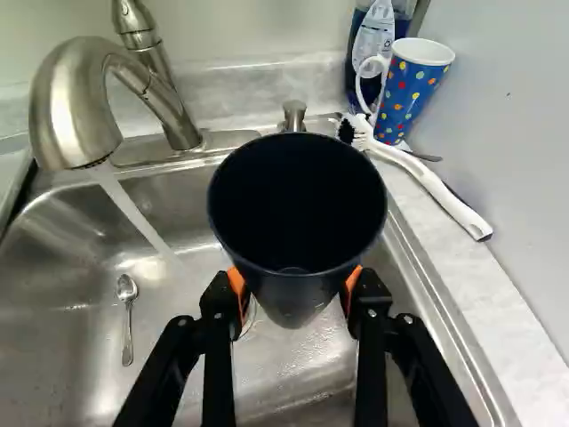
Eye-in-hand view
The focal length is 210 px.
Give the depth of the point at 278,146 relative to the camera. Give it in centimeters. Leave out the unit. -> 12.6
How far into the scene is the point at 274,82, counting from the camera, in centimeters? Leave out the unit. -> 40.2
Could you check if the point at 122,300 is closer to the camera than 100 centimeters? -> Yes.
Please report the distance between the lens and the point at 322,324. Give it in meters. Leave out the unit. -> 0.429
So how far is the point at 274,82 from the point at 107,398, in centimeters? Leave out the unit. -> 64.4
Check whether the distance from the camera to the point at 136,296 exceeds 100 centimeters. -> No.
